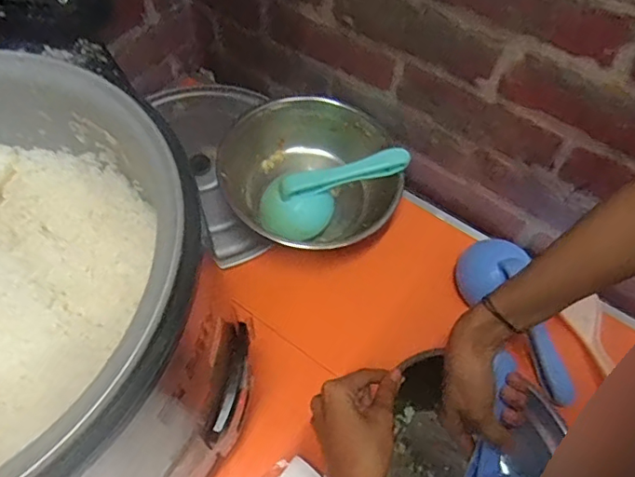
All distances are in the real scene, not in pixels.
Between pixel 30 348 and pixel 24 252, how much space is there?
0.085 m

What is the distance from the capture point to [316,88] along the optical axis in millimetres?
769

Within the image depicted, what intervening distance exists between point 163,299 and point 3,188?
25.9cm

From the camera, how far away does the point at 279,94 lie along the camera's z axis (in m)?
0.825

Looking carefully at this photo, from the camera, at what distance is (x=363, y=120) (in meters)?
0.728

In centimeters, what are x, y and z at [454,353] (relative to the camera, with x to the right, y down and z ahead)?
(11.9, 10.0, 45.4)

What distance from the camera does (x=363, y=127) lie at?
734 mm

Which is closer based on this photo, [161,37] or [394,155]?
[394,155]

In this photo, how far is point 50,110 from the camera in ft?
1.455

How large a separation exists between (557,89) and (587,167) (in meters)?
0.095

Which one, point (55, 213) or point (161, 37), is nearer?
point (55, 213)

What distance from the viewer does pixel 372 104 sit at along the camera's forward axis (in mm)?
709

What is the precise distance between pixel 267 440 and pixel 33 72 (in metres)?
0.448

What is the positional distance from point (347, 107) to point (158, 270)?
47.4cm

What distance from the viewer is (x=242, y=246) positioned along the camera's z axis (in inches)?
27.86

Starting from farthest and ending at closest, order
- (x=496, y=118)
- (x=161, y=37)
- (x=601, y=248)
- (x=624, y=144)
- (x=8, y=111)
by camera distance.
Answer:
(x=161, y=37) → (x=496, y=118) → (x=624, y=144) → (x=8, y=111) → (x=601, y=248)

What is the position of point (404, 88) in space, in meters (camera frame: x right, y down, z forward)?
(0.108, -0.186, 0.649)

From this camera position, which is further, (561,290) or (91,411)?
(561,290)

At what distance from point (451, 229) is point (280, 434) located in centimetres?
34.6

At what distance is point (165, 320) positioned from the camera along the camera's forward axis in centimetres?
31.4

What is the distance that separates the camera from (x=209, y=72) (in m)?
0.902

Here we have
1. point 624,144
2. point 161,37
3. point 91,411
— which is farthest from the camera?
point 161,37

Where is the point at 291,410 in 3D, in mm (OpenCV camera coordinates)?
(-30, 204, 621)
